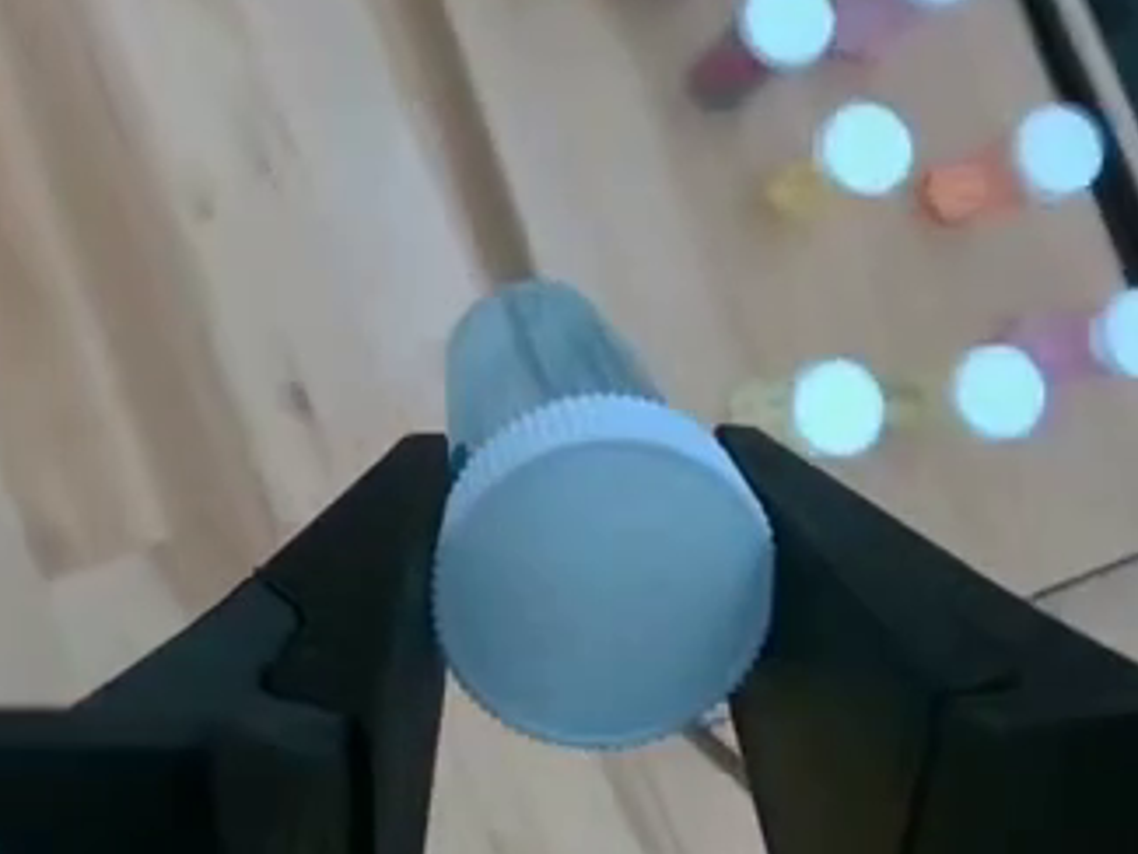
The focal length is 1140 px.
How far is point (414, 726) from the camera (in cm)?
8.8
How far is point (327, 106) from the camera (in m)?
0.417
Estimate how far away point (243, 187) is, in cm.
41.0
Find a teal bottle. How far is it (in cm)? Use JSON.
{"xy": [558, 495], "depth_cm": 8.4}
